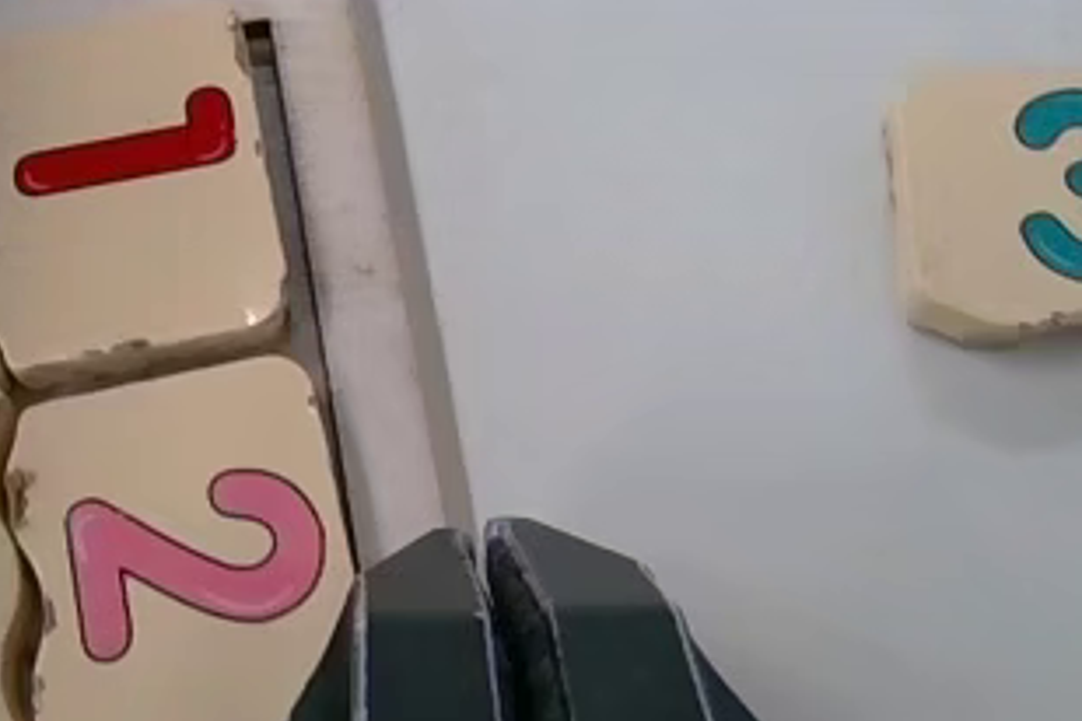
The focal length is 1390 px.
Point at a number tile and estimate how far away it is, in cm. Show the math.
Pixel: (180, 526)
Opposite edges: (42, 610), (347, 547)
Size in pixels = sqrt((347 - 42)**2 + (610 - 547)**2) = 311 px
True size ~ 2.6 cm
Depth = focal length * true size / size in pixels = 1390 * 2.6 / 311 = 11.6 cm
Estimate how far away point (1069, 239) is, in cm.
12.9
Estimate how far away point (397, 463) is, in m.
0.124
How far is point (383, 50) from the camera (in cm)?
14.0
